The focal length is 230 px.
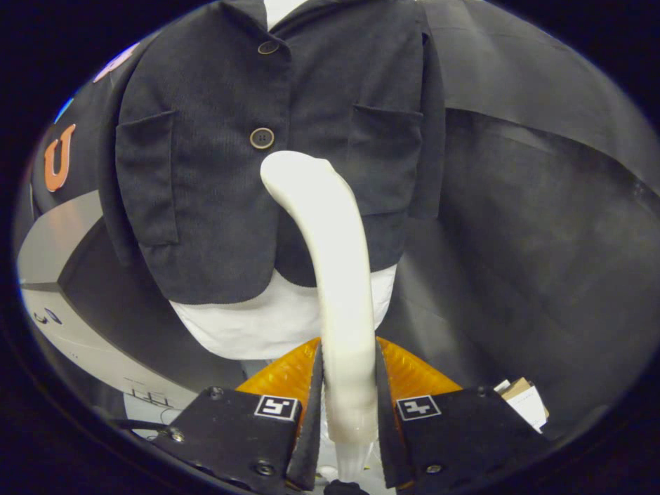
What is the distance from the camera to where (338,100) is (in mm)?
155

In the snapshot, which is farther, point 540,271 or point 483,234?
point 483,234

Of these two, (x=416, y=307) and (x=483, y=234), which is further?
(x=416, y=307)

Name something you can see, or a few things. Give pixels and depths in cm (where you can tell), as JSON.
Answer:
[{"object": "garment steamer", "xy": [327, 246]}, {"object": "white mannequin torso", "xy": [263, 323]}, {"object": "dark buttoned jacket", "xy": [213, 176], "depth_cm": 15.4}]

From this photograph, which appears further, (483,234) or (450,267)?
(450,267)

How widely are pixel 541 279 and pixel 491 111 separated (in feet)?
1.38

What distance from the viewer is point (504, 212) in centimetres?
36.3

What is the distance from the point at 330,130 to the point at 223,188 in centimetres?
10.4

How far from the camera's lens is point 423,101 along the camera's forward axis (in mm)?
184

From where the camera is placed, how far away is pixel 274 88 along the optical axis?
5.18 inches

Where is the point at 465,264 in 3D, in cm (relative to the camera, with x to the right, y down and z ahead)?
(35.2, 5.1, 51.7)

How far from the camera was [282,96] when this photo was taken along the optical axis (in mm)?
138

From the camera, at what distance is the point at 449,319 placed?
61.8cm

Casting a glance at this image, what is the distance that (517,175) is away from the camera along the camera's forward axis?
306 mm

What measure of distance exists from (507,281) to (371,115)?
1.625 feet

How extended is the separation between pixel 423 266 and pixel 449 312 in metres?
0.20

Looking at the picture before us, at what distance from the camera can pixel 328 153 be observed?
179 mm

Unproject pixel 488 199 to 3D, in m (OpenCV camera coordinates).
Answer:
(0.338, -0.122, 0.391)
